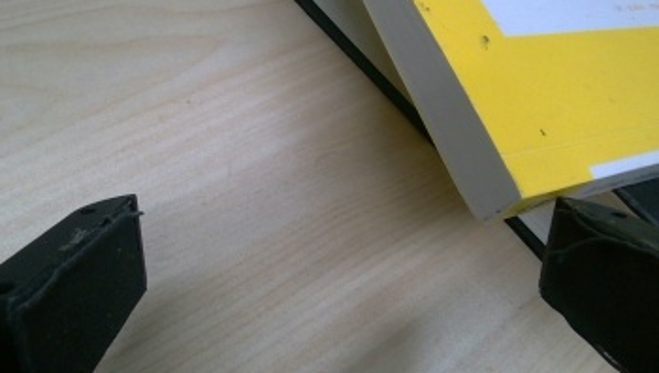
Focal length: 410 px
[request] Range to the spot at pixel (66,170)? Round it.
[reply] 11cm
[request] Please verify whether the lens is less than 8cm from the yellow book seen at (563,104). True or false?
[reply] false
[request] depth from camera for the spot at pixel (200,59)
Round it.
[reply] 14cm
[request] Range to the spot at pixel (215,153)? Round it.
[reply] 13cm
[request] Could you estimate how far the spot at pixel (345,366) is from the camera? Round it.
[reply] 11cm
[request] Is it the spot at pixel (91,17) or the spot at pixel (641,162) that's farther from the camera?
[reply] the spot at pixel (91,17)
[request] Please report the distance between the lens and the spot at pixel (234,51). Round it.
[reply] 15cm
